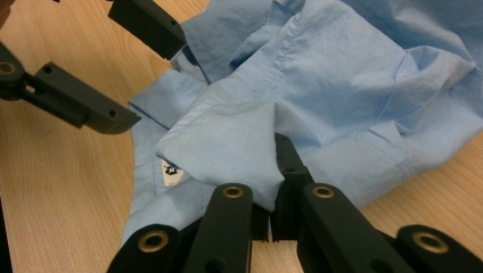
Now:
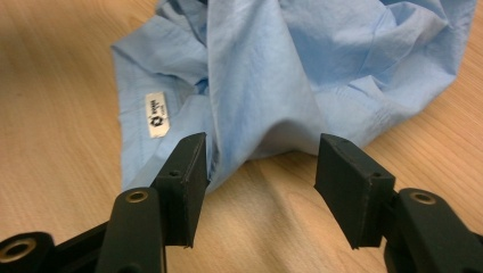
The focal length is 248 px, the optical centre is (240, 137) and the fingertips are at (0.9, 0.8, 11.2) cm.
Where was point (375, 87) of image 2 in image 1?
[397, 133]
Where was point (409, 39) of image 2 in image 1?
[434, 84]
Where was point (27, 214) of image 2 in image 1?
[46, 247]
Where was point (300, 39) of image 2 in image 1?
[315, 82]
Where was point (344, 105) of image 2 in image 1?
[363, 151]
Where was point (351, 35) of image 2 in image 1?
[370, 79]
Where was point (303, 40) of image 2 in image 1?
[318, 83]
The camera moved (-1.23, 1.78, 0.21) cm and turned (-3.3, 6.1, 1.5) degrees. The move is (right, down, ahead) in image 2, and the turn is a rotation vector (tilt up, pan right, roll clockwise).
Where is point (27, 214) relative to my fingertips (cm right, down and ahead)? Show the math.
In image 1: (46, 247)
Lens distortion: small
Without the rotation = (46, 247) rotated by (3.3, -6.1, -1.5) degrees = (8, 245)
Parallax in y = 245 − 214 = 31 px
Pixels from centre = 245 − 137 = 108 px
Depth = (focal length × move down − pixels from centre × move ahead) ÷ parallax = (248 × 1.78 − 108 × 0.21) ÷ 31 = (441.44 − 22.68) ÷ 31 = 418.76 ÷ 31 = 13.5 cm
Right of the camera ≈ -11.7 cm
Down from the camera ≈ 4.3 cm
Offset = (right, down, depth) − fingertips = (-11.7, 4.3, 13.5) − (0.9, 0.8, 11.2) = (-12.6, 3.5, 2.3) cm
Would closing now pinch that exact spot? no
